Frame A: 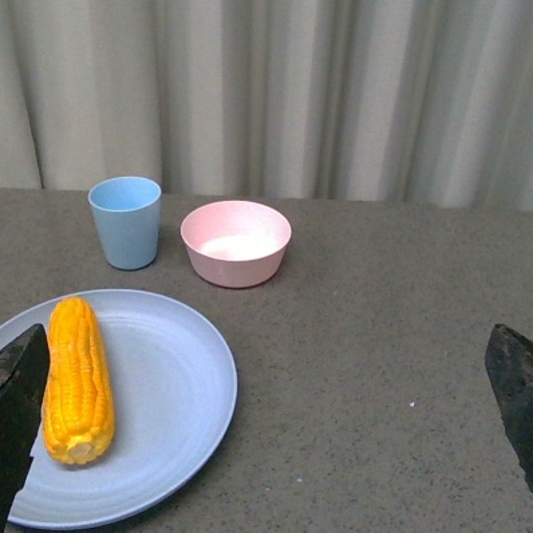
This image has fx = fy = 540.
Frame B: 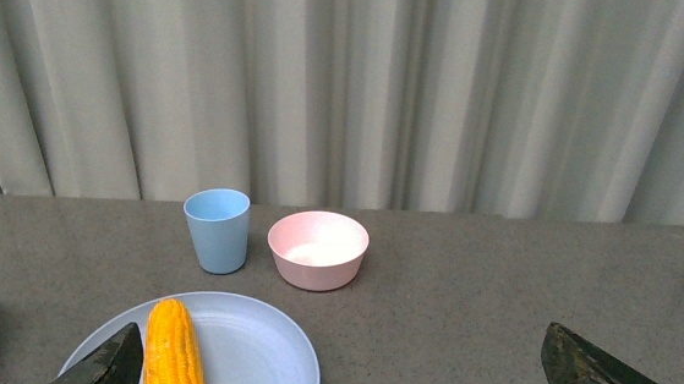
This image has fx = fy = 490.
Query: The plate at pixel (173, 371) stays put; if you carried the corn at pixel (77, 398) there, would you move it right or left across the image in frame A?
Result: Right.
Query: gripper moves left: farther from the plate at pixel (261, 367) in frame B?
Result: No.
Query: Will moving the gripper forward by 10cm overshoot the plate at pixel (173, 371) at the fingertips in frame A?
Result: No.
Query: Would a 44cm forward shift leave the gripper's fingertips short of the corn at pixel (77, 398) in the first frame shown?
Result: No.
